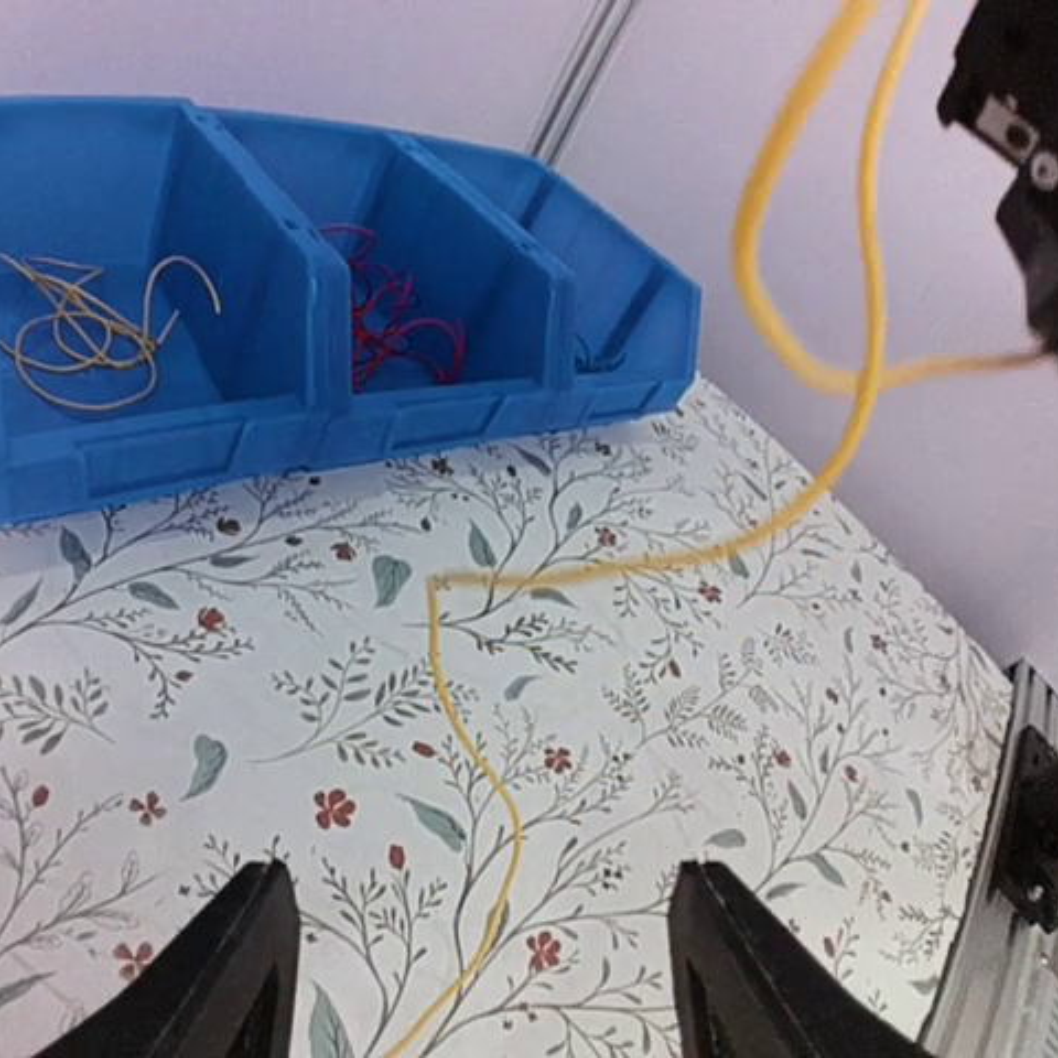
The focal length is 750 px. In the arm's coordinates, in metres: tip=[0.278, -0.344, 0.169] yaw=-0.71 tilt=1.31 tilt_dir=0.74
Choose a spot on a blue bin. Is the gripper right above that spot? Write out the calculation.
Blue bin: at (115, 186)
Going straight down, the gripper lands at: (270, 1033)
Gap right in the picture: about -0.200 m
Gap up in the picture: about 0.386 m
Picture right, in the arm's axes = (cos(yaw), sin(yaw)) = (cos(-0.71), sin(-0.71)) = (0.758, -0.652)
Picture up, in the arm's axes = (-sin(yaw), cos(yaw)) = (0.652, 0.758)
Move = gap right * picture right + gap up * picture up = -0.200 * (0.758, -0.652) + 0.386 * (0.652, 0.758) = (0.100, 0.423) m
Goal = tip + move = (0.278, -0.344) + (0.100, 0.423) = (0.378, 0.079) m
Length of the move = sqrt(0.100^2 + 0.423^2) = 0.435 m
Lined up (within 0.02 m)? 0.435 >= 0.02, so no
